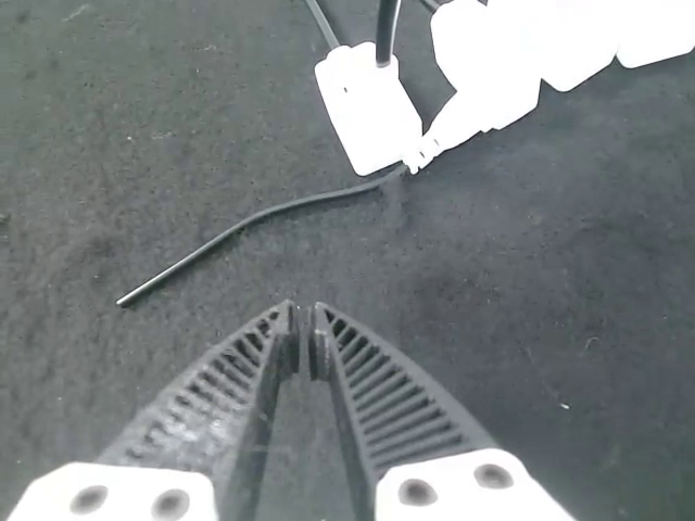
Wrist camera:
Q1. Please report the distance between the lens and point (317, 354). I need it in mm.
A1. ~121 mm.

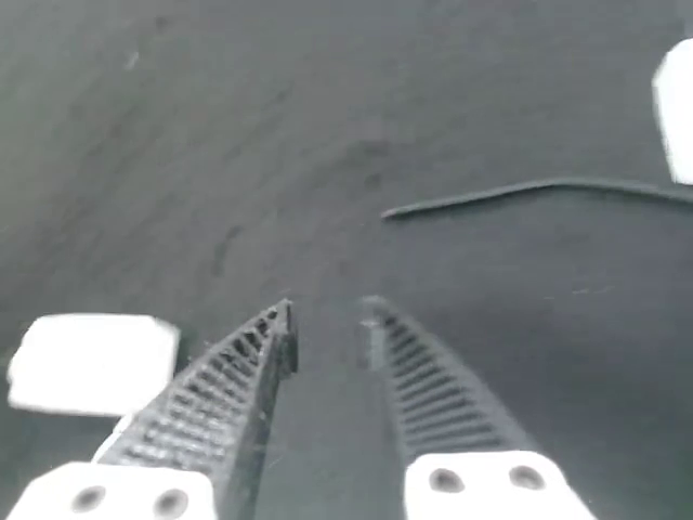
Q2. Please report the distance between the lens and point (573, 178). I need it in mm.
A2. ~180 mm.

